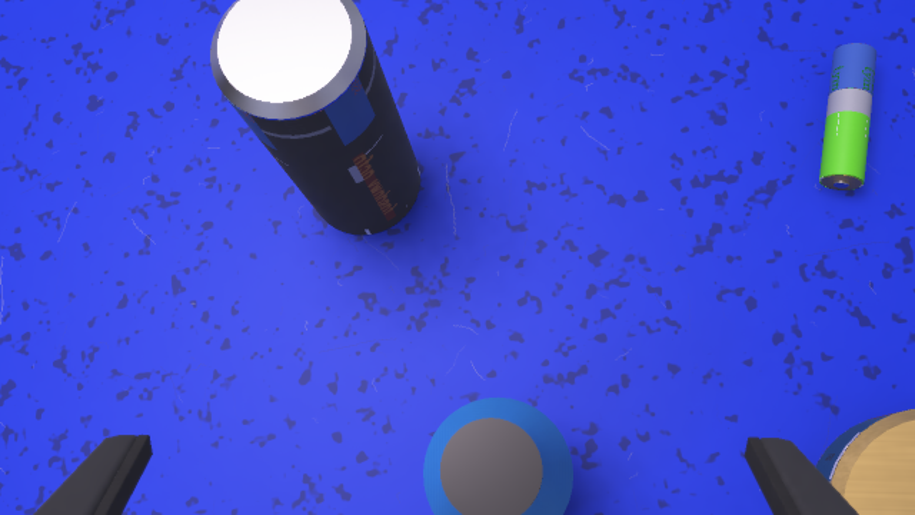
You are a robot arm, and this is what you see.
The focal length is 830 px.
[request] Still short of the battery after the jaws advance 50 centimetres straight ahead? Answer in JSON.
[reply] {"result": false}
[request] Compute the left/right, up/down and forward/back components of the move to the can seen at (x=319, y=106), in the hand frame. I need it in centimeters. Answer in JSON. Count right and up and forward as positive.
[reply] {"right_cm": -4, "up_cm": 2, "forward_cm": 15}
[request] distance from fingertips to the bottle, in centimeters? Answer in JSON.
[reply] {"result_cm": 10}
